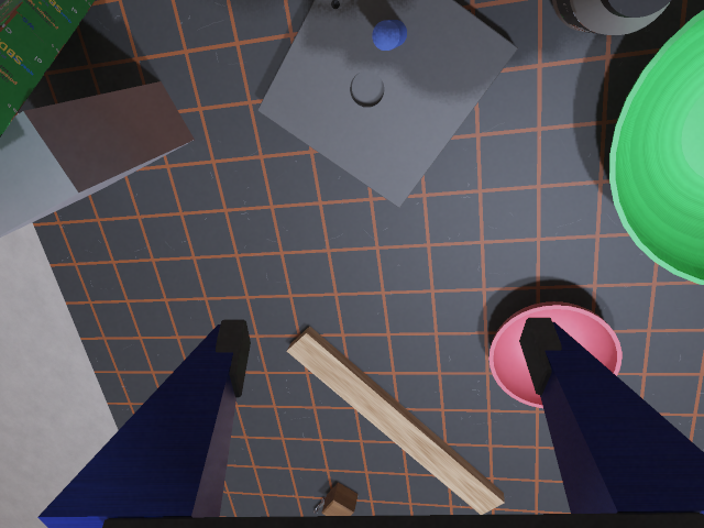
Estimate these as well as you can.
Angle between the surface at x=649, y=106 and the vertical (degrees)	50
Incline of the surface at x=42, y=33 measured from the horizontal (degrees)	90
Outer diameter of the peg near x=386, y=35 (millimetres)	15
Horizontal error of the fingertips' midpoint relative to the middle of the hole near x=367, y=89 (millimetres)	56
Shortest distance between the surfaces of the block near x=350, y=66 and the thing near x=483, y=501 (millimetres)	137
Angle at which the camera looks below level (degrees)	62
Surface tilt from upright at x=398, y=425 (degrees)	90
